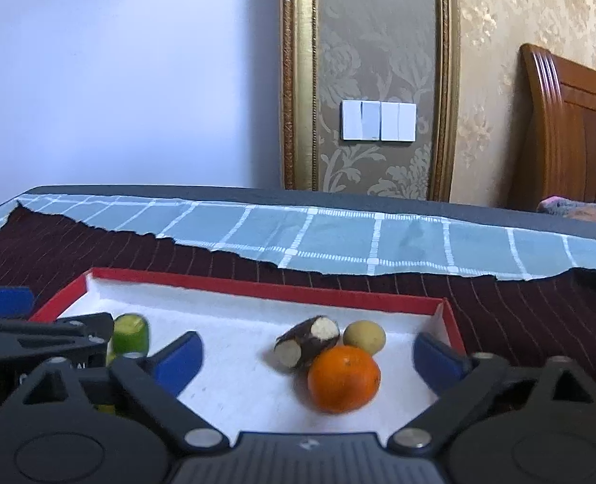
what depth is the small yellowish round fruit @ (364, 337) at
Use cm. About 23 centimeters.
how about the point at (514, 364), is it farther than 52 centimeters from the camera Nope
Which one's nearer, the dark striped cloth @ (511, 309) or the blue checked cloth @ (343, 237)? The closer one is the dark striped cloth.
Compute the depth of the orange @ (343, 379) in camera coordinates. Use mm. Roughly 192 millimeters.
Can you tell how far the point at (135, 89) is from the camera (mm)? It's 787 millimeters away.
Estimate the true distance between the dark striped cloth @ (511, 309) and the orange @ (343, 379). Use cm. Estimated: 19 centimeters.
